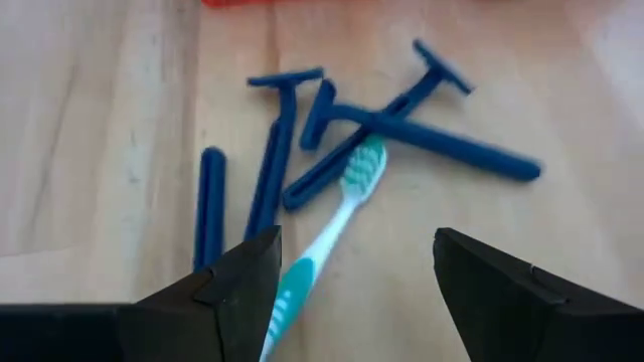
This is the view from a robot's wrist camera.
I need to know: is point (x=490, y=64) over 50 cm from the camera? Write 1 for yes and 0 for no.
0
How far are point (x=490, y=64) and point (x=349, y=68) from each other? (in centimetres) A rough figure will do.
8
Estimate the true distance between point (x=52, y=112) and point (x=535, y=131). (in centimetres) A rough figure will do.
26
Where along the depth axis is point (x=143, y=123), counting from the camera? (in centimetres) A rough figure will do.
17
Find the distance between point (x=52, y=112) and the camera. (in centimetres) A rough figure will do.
17
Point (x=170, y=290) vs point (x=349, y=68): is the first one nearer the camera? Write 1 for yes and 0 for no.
1
